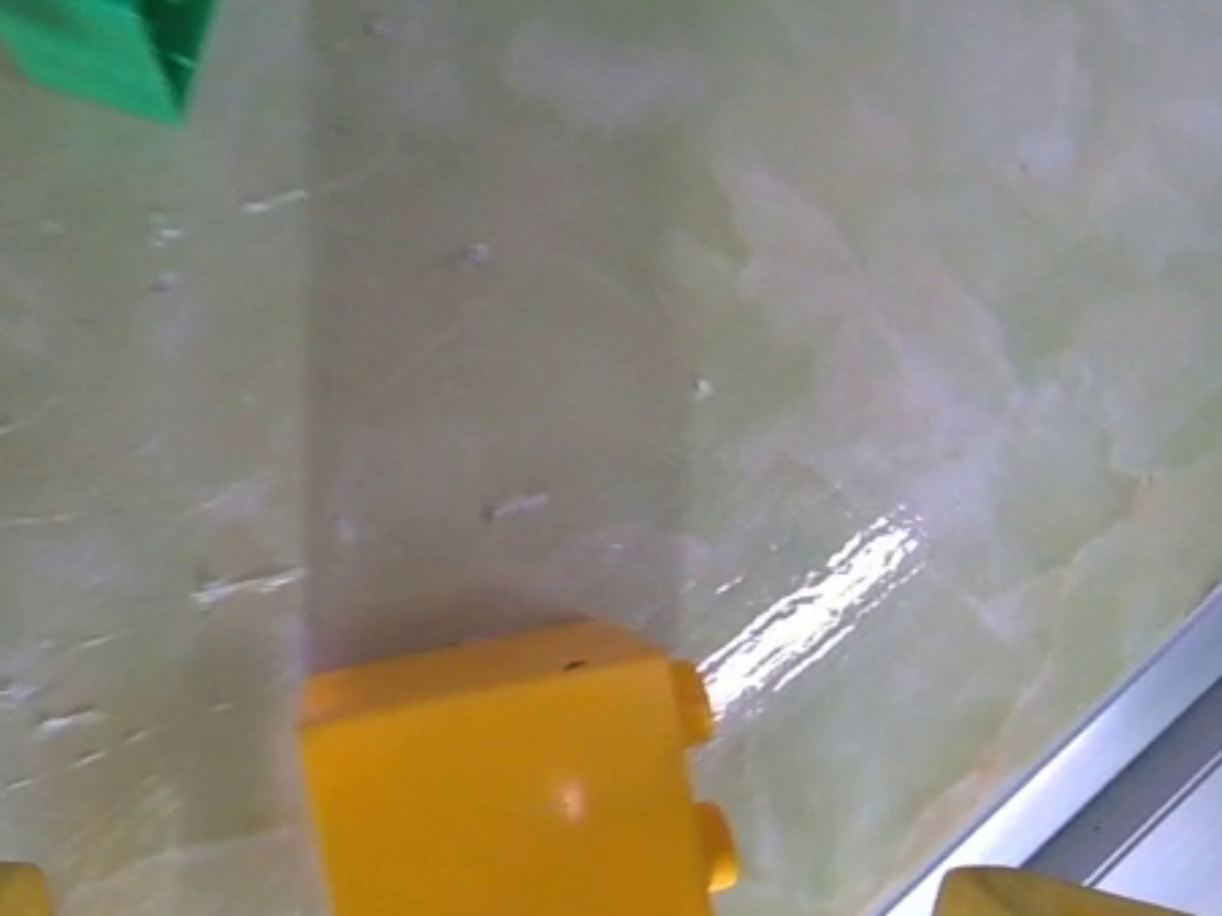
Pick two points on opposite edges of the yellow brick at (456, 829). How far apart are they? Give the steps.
Real size: about 3.8 cm
Opposite edges: (320, 857), (689, 783)
Apparent size = sqrt((689 - 320)^2 + (857 - 783)^2) = 376 px
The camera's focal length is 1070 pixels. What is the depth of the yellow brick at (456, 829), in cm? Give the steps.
Depth = focal length * real size / apparent size = 1070 * 3.8 / 376 = 10.8 cm
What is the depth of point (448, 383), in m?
0.137
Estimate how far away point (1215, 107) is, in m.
0.151
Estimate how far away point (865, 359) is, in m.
0.144
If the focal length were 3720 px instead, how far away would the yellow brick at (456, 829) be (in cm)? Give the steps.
Depth = focal length * real size / apparent size = 3720 * 3.8 / 376 = 37.6 cm
